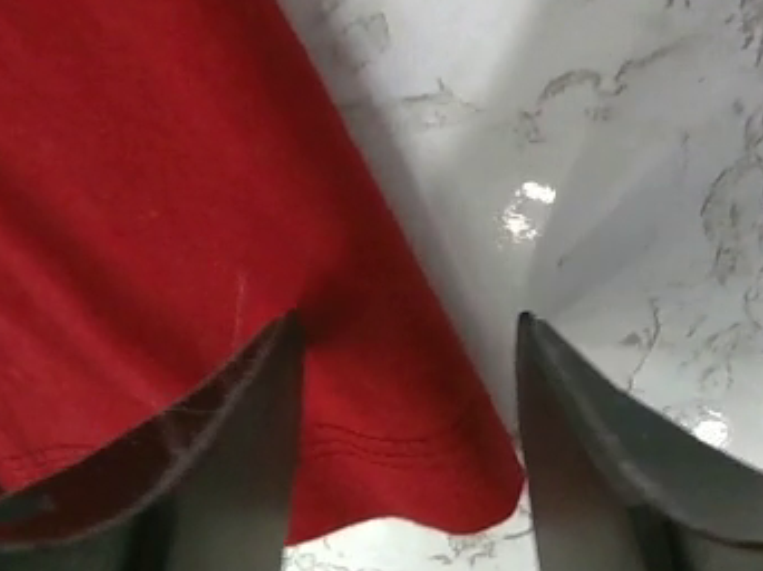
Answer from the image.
(1) Which thirds line would the marble near 712,1 have to cross the centre of the frame to reach: left or right?
Solution: left
(2) Should a planner that only sees the right half of the picture be able to grasp the marble near 712,1?
Solution: yes
(3) To slide the red cloth near 32,157 toward the centre of the photo, which side of it should you push on, left or right?
Solution: left
